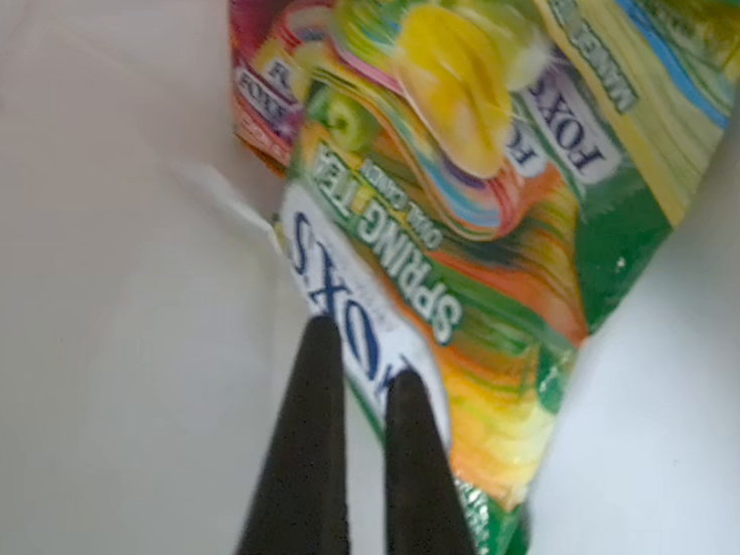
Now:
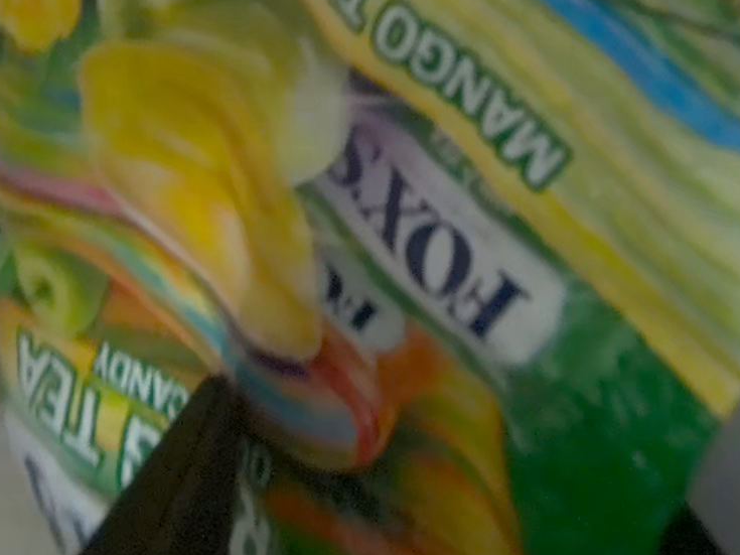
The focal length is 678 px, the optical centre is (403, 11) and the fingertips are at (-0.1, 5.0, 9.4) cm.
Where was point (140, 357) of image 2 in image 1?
[385, 170]
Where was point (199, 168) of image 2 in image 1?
[453, 79]
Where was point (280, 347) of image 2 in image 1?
[474, 170]
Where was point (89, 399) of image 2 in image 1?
[352, 184]
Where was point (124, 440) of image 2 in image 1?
[365, 210]
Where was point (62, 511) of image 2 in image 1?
[316, 242]
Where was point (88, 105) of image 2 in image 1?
[403, 33]
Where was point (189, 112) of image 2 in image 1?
[458, 50]
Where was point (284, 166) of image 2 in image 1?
[507, 81]
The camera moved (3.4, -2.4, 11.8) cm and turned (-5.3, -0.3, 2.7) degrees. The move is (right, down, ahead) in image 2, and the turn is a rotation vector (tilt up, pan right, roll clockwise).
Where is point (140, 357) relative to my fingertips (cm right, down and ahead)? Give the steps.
In image 1: (385, 170)
Lens distortion: small
With the camera's turn undone = (385, 170) rotated by (5.3, 0.3, -2.7) degrees = (395, 106)
Shift in x = 395 − 140 = 255 px
Pixels from centre = 395 − 403 = -8 px
Depth = (focal length × move right − pixels from centre × move ahead) / shift = (678 × 3.4 − (-8) × 11.8) / 255 = (2305.2 − (-94.4)) / 255 = 2399.6 / 255 = 9.4 cm
Right of the camera ≈ -3.6 cm
Down from the camera ≈ 4.5 cm
From the fingertips = (right, down, depth) − fingertips = (-3.6, 4.5, 9.4) − (-0.1, 5.0, 9.4) = (-3.5, -0.5, 0.0) cm
Between the fingers? maybe
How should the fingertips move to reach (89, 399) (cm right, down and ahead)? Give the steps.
In image 1: (352, 184)
Lens distortion: small
With the camera's turn undone = (352, 184) rotated by (5.3, 0.3, -2.7) degrees = (363, 121)
Shift in y = 121 − 399 = -278 px
Pixels from centre = 121 − 11 = 110 px
Depth = (focal length × move down − pixels from centre × move ahead) / shift = (678 × (-2.4) − 110 × 11.8) / (-278) = (-1627.2 − 1298) / (-278) = -2925.2 / (-278) = 10.5 cm
Right of the camera ≈ -4.9 cm
Down from the camera ≈ 5.6 cm
From the fingertips = (right, down, depth) − fingertips = (-4.9, 5.6, 10.5) − (-0.1, 5.0, 9.4) = (-4.8, 0.6, 1.1) cm
Between the fingers? maybe
